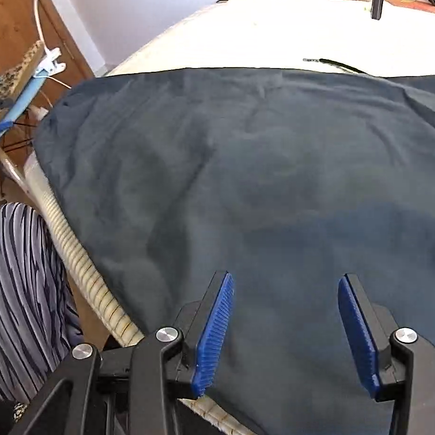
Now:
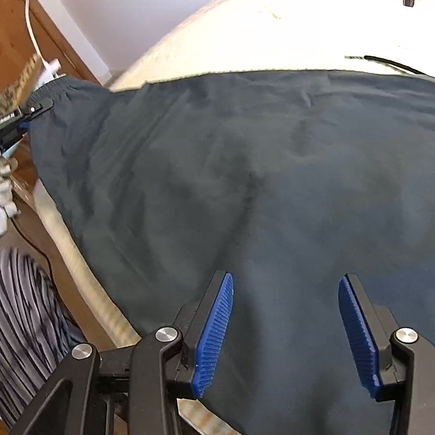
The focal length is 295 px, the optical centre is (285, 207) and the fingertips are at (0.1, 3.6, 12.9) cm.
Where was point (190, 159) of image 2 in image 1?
[162, 135]
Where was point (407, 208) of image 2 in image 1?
[330, 180]
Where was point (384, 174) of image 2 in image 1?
[316, 152]
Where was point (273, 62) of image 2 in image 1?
[242, 61]
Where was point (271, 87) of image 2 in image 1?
[235, 81]
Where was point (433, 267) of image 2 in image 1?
[346, 228]
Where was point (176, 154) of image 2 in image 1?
[151, 131]
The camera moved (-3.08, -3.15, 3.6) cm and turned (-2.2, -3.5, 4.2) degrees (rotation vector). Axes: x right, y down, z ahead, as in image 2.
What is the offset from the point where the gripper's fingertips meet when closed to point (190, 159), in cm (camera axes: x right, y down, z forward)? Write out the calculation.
Match in image 1: (162, 135)
Lens distortion: too large to triangulate
Depth by eye: about 22.9 cm
Right of the camera: about -7.7 cm
Down from the camera: about -3.9 cm
Offset = (right, down, depth) - fingertips = (-7.7, -3.9, 22.9) - (0.1, 3.6, 12.9) = (-7.8, -7.5, 10.0) cm
Between the fingers? no
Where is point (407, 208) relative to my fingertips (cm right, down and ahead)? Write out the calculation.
Match in image 1: (330, 180)
Lens distortion: too large to triangulate
Depth by eye: about 16.0 cm
Right of the camera: about 7.0 cm
Down from the camera: about 0.1 cm
Offset = (right, down, depth) - fingertips = (7.0, 0.1, 16.0) - (0.1, 3.6, 12.9) = (6.9, -3.5, 3.1) cm
Between the fingers? no
